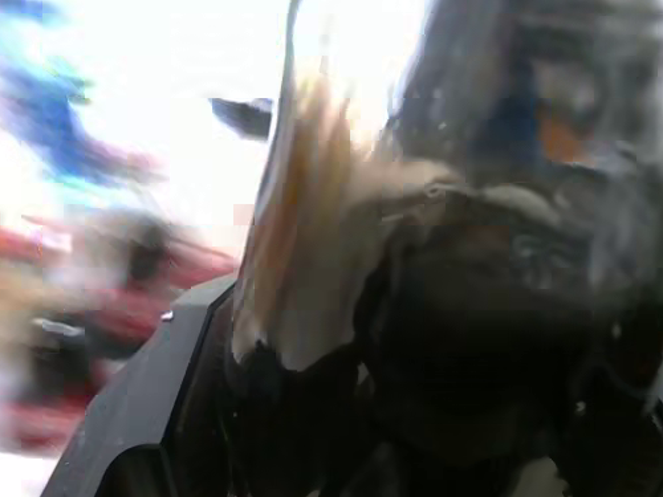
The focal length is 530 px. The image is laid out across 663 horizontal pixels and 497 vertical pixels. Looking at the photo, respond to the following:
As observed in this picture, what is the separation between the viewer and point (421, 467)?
0.062 meters

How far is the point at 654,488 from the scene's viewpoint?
0.202 ft

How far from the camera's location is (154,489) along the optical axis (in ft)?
0.203

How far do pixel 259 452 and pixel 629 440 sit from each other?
0.156 feet

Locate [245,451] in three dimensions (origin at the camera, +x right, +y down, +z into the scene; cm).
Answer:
(-1.1, 2.6, 6.6)

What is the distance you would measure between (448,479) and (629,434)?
2.5cm

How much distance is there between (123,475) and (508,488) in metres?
0.045

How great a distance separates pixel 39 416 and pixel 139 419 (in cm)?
20.1

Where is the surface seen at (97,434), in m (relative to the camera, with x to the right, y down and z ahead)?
(-0.027, 0.022, 0.061)

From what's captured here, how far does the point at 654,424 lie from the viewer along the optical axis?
63 mm

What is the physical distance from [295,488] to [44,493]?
28mm

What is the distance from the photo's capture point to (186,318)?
0.075 m

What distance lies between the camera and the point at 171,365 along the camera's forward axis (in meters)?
0.068

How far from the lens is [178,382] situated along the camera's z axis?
0.065m

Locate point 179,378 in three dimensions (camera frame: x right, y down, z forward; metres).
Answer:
(-0.019, 0.016, 0.066)

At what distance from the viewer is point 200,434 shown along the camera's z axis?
0.214 ft

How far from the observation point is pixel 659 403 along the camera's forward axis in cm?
6.3

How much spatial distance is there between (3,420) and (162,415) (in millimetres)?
208
